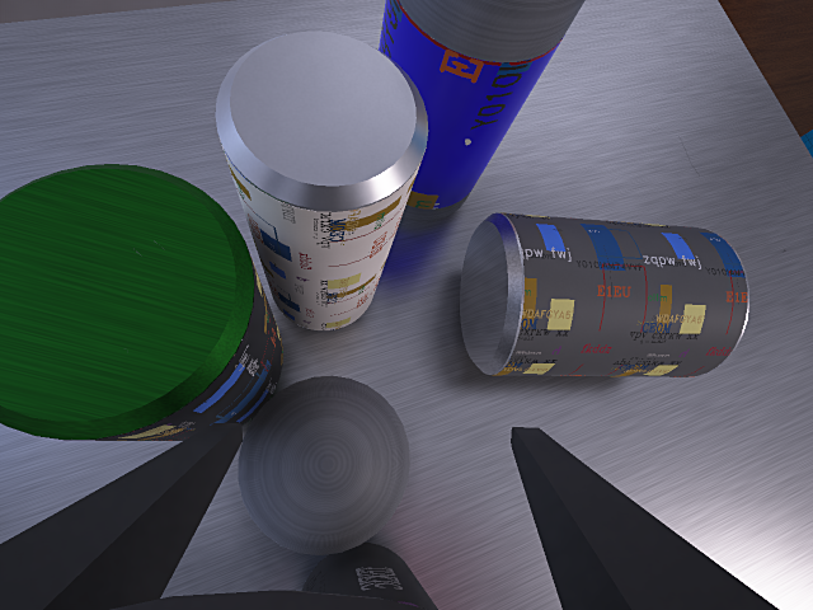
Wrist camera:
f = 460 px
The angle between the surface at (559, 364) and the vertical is 20°.
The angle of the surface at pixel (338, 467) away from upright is 81°.
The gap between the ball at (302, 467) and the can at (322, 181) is 0.027 m.
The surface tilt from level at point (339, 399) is 42°.
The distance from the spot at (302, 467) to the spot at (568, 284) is 0.119 m.
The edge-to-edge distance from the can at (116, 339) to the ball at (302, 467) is 0.004 m.
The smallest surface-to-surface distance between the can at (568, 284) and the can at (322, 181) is 0.045 m.
